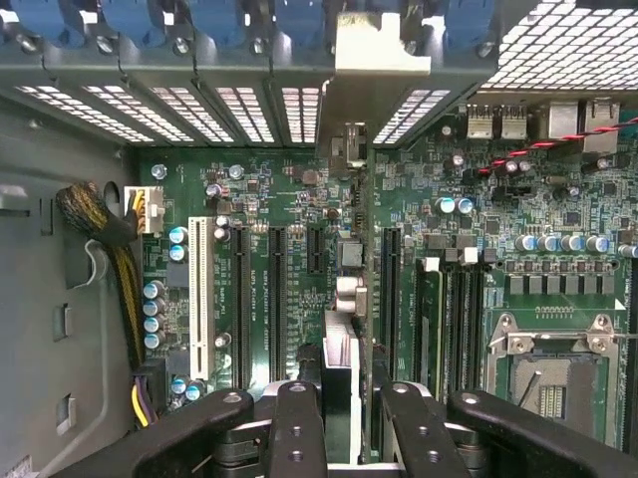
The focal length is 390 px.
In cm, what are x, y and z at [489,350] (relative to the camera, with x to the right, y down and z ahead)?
(9.6, 5.9, 21.8)

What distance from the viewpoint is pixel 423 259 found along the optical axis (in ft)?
0.68

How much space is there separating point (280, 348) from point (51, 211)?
0.13m

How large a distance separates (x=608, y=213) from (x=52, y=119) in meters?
0.28

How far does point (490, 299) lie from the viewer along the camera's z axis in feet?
0.72

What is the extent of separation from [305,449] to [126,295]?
0.518ft

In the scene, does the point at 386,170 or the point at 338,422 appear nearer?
the point at 338,422

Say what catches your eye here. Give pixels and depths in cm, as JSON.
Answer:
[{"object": "slim black gpu card", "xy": [339, 339], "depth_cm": 13.0}, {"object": "green motherboard", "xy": [288, 259], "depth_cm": 21.6}]

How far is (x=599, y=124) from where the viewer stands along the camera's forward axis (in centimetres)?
18.8

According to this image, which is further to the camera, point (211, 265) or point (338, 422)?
point (211, 265)

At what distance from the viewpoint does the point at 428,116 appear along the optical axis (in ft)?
0.49

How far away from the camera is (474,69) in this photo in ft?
0.35

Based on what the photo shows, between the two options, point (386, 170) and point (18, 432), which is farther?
point (386, 170)

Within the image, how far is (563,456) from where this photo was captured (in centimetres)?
7.8

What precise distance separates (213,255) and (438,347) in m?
0.13

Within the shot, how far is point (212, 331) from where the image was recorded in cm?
21.2

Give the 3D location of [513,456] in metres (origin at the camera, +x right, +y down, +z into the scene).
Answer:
(0.045, 0.049, 0.089)

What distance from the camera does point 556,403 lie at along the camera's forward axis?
22.3 cm
